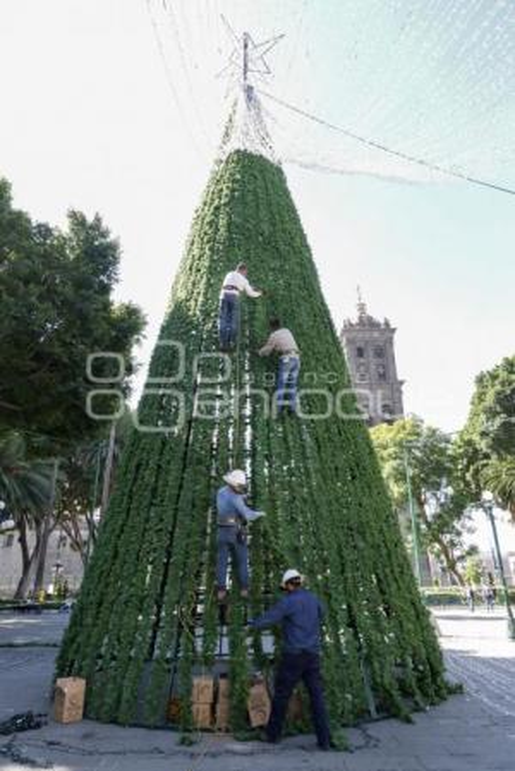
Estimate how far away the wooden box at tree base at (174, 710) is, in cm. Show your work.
Endpoints: (175, 696), (173, 724)
Physical size ~ 27.2 cm
Size in pixels = sqrt((175 - 173)**2 + (724 - 696)**2) = 28 px
Focal length ~ 530 px
Distance = focal length * physical size / size in pixels = 530 * 27.2 / 28 = 514.9 cm
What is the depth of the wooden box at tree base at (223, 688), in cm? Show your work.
Endpoints: (222, 675), (220, 701)
Physical size ~ 25.8 cm
Size in pixels = sqrt((222 - 220)**2 + (701 - 675)**2) = 26 px
Distance = focal length * physical size / size in pixels = 530 * 25.8 / 26 = 525.9 cm
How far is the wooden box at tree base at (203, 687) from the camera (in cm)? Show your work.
Endpoints: (202, 675), (202, 704)
Physical size ~ 28.0 cm
Size in pixels = 704 - 675 = 29 px
Distance = focal length * physical size / size in pixels = 530 * 28.0 / 29 = 511.7 cm
